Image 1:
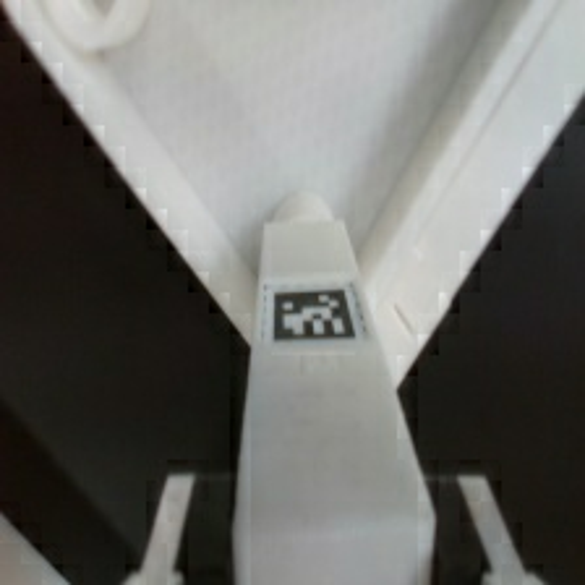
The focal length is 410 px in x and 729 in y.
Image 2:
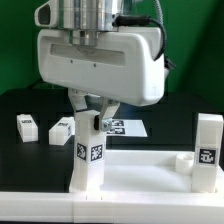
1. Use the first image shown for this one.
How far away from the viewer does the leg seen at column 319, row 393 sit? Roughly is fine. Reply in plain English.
Somewhere near 3 inches.
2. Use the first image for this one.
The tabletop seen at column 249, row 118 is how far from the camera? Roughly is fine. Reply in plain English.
Looks like 7 inches.
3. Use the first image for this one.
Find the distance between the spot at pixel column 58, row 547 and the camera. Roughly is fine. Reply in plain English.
Roughly 9 inches.
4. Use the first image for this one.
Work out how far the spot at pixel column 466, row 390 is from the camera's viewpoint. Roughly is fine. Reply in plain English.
8 inches.
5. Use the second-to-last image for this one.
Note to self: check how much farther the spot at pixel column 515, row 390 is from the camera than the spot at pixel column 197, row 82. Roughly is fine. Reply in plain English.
1 inch.
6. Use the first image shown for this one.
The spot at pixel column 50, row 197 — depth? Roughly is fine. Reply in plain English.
Maybe 7 inches.
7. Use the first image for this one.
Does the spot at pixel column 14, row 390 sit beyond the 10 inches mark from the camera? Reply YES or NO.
NO
